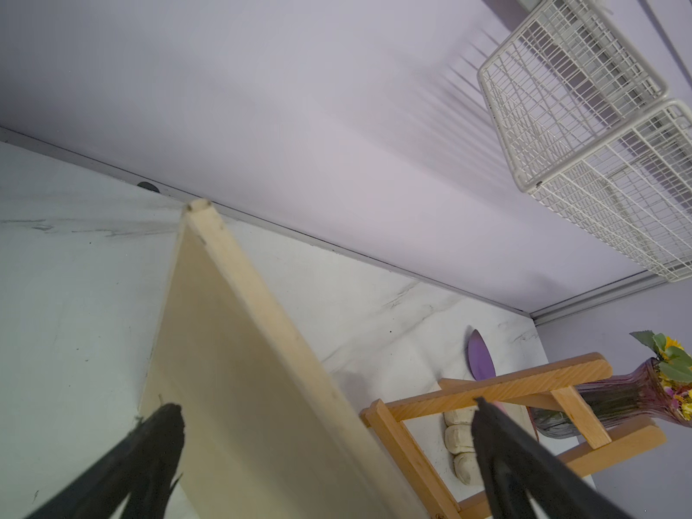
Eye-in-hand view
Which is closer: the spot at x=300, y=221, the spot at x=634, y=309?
The spot at x=300, y=221.
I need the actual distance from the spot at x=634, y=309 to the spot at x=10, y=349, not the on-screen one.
Approx. 104.1 centimetres.
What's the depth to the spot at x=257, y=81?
Approx. 30.9 centimetres.
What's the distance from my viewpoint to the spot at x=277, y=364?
Approx. 8.6 centimetres.
